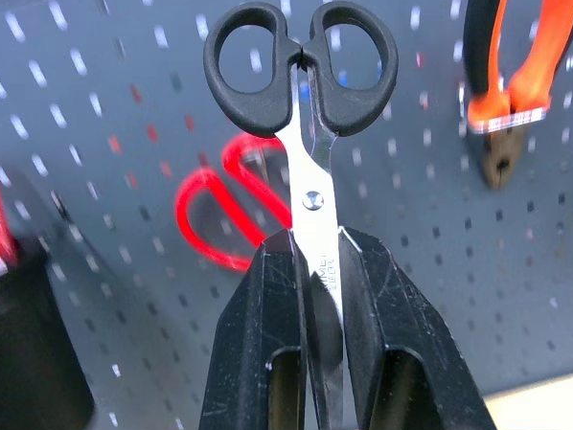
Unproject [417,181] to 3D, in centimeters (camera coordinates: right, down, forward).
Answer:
(8.4, -2.1, 24.3)

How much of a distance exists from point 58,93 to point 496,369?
382 mm

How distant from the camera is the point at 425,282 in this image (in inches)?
10.89

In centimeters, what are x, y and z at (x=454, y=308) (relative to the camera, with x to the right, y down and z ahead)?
(13.0, 7.3, 29.0)

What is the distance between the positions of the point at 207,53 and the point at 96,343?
0.243 metres

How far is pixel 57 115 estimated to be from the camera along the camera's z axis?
0.215 meters

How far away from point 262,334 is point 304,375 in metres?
0.011

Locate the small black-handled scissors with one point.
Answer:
[304, 77]

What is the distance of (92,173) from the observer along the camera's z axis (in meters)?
0.227

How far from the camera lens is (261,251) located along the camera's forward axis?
0.285 ft

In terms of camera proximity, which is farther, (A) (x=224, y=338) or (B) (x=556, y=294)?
(B) (x=556, y=294)

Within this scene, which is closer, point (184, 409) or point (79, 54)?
point (79, 54)

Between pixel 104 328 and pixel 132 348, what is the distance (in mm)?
25

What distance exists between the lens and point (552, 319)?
0.303 m

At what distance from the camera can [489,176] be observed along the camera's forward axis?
247mm

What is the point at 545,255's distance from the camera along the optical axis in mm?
278

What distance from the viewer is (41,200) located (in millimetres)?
230

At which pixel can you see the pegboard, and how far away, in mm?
(123, 86), 212 mm

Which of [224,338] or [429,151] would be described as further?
[429,151]
